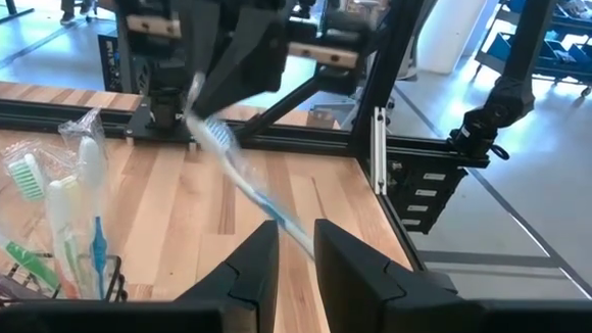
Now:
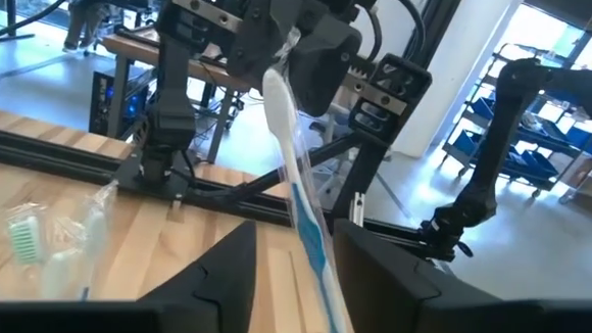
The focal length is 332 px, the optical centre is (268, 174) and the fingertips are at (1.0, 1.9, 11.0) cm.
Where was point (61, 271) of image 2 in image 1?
[63, 198]
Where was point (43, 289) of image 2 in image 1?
[49, 217]
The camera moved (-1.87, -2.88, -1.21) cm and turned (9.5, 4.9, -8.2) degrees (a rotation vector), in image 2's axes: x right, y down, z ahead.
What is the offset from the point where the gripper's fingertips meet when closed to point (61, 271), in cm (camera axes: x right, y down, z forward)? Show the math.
Match in image 1: (63, 198)
Lens distortion: small
Corrected for the turn = (63, 198) rotated by (-9.5, -4.9, 8.2) degrees = (11, 223)
Disparity in x = 11 − 61 = -50 px
Pixels from centre = 11 − 268 = -257 px
Depth = (focal length × move right − pixels from centre × move ahead) ÷ disparity = (332 × (-1.87) − (-257) × (-1.21)) ÷ (-50) = (-620.84 − 310.97) ÷ (-50) = -931.81 ÷ (-50) = 18.6 cm
Right of the camera = (x − centre x) × depth ÷ focal length = (61 − 268) × 18.6 ÷ 332 = -11.6 cm
Down from the camera = (y − centre y) × depth ÷ focal length = (271 − 174) × 18.6 ÷ 332 = 5.4 cm
Offset = (right, down, depth) − fingertips = (-11.6, 5.4, 18.6) − (1.0, 1.9, 11.0) = (-12.6, 3.5, 7.6) cm
Between the fingers? no
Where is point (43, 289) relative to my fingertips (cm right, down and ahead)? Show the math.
Match in image 1: (49, 217)
Lens distortion: small
Corrected for the turn = (49, 217) rotated by (-9.5, -4.9, 8.2) degrees = (-10, 242)
Disparity in x = -10 − 43 = -53 px
Pixels from centre = -10 − 268 = -278 px
Depth = (focal length × move right − pixels from centre × move ahead) ÷ disparity = (332 × (-1.87) − (-278) × (-1.21)) ÷ (-53) = (-620.84 − 336.38) ÷ (-53) = -957.22 ÷ (-53) = 18.1 cm
Right of the camera ≈ -12.5 cm
Down from the camera ≈ 6.4 cm
Offset = (right, down, depth) − fingertips = (-12.5, 6.4, 18.1) − (1.0, 1.9, 11.0) = (-13.5, 4.5, 7.1) cm
Between the fingers? no
